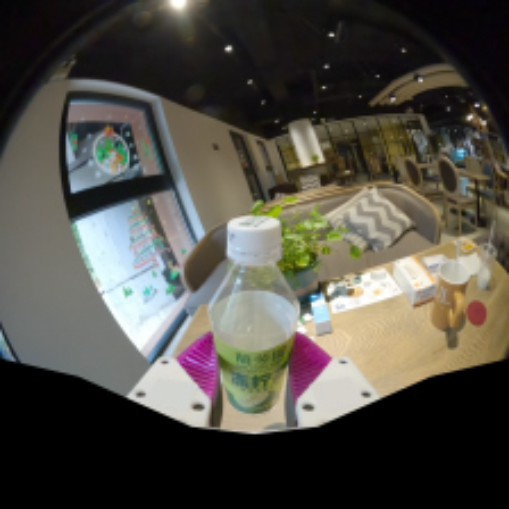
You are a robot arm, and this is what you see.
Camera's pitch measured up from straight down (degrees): 72 degrees
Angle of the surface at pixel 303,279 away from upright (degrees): 10 degrees
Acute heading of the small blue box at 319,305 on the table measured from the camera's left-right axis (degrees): 85 degrees
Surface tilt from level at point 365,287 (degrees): 2 degrees
